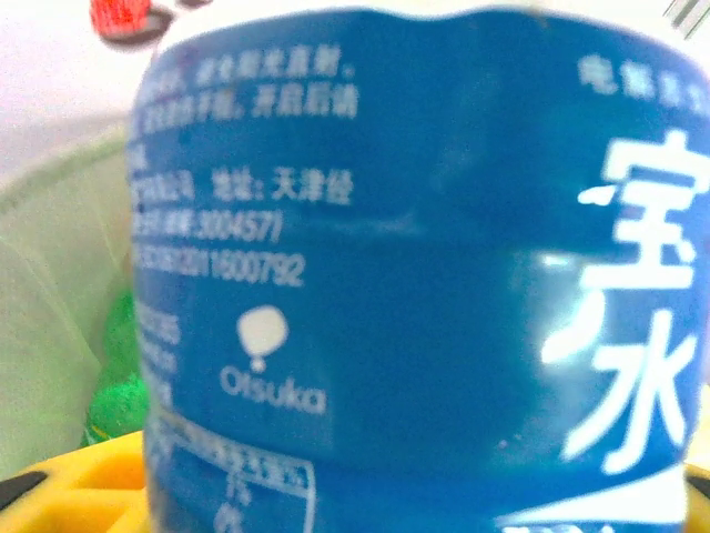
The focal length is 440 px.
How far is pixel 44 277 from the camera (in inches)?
6.95

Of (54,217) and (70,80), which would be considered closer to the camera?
(54,217)

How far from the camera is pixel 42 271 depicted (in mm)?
174

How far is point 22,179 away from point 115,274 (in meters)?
0.072

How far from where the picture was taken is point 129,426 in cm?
22.5

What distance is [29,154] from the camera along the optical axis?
252mm

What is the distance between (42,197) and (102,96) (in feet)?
0.373

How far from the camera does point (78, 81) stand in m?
0.237

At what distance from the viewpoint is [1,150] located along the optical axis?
24.2cm

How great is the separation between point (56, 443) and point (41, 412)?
22 millimetres

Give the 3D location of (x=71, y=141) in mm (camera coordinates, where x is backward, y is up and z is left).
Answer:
(-258, 74, 170)

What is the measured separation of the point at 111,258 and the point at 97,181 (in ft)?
0.147

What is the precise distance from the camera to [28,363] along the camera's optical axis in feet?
0.579

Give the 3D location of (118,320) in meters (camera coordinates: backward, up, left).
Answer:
(-0.226, -0.028, 0.124)

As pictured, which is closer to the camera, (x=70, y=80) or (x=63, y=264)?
(x=63, y=264)

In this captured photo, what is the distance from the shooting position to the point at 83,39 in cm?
22.4

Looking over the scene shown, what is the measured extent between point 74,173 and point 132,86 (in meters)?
0.108

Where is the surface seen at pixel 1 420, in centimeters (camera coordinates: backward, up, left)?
(-16.4, -5.8, 13.4)

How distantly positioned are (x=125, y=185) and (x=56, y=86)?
0.299 feet

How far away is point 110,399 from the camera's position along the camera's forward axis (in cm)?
22.9
